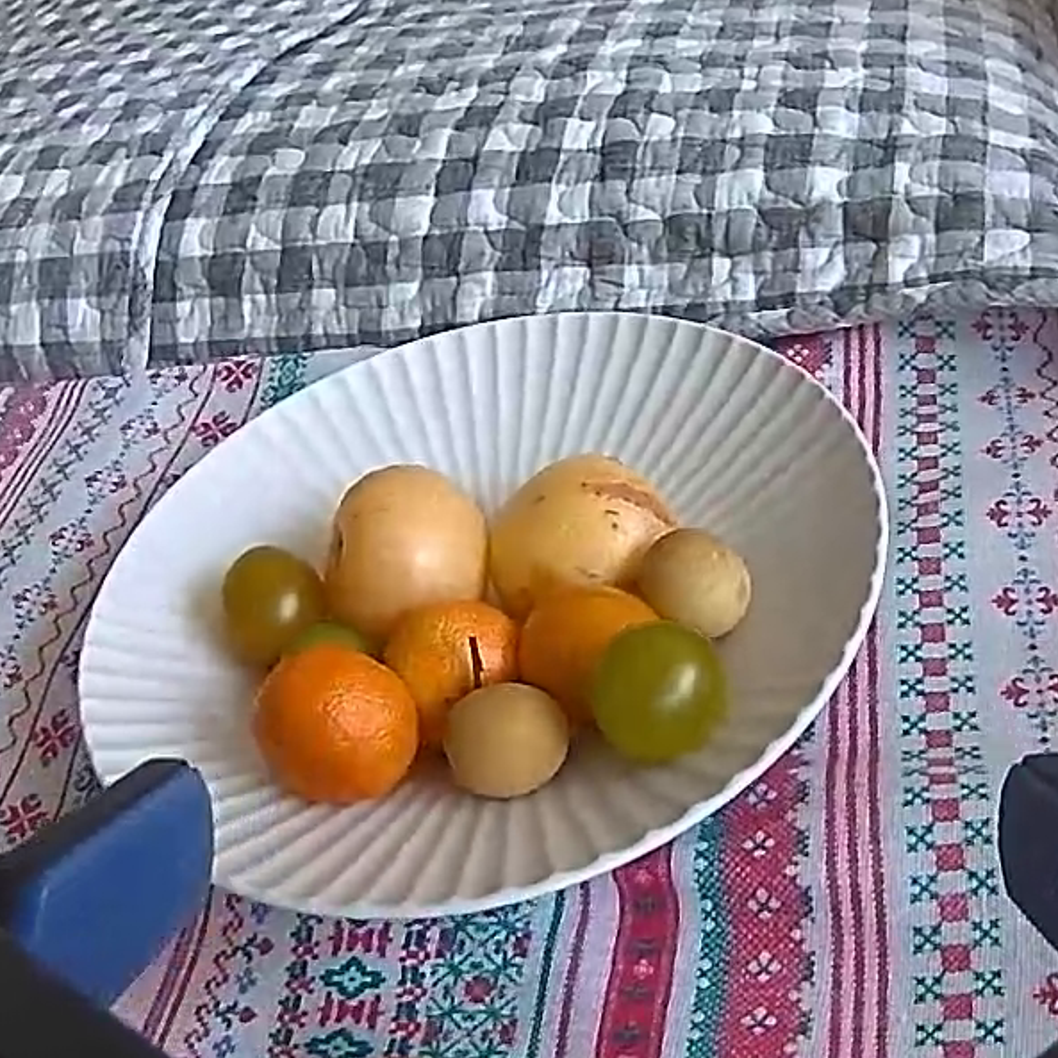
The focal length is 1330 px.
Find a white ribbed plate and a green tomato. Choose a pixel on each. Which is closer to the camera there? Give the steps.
White ribbed plate: pixel (739, 439), depth: about 36.4 cm
Green tomato: pixel (661, 682), depth: about 27.6 cm
Depths: 27.6 < 36.4
Closer: green tomato
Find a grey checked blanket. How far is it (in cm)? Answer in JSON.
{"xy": [769, 77], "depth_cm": 48.0}
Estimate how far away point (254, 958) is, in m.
0.298
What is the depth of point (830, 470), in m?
0.334
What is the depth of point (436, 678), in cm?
30.4
